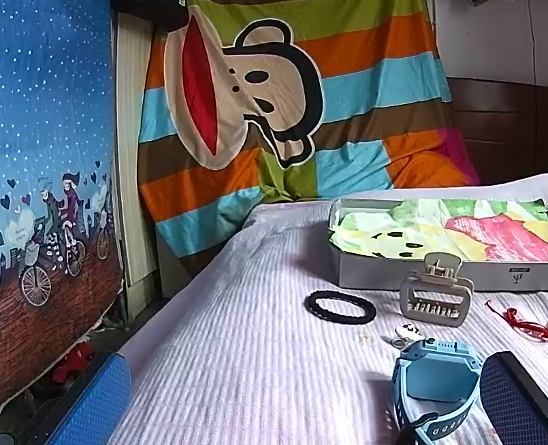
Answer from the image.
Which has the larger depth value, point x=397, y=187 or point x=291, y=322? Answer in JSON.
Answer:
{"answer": "point x=397, y=187"}
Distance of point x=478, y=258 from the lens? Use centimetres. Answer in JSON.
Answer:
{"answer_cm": 46}
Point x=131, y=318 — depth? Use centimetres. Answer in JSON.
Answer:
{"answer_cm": 152}
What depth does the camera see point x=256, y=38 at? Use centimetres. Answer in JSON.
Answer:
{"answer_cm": 169}
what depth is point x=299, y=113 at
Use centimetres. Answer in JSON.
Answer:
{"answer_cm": 168}
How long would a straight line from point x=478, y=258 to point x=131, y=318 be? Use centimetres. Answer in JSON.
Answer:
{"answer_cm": 136}
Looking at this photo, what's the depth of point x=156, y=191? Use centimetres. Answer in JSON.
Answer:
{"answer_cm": 152}
